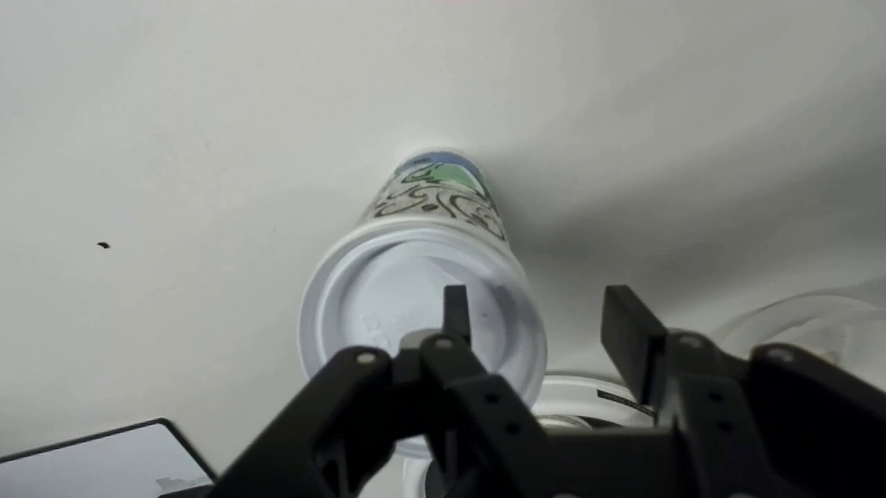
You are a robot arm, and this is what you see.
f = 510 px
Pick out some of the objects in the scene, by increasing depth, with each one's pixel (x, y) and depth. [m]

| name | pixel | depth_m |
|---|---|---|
| white paper cup | [435, 224] | 0.171 |
| clear plastic cup | [848, 333] | 0.334 |
| white round container | [563, 400] | 0.352 |
| black-framed tablet | [151, 458] | 0.431 |

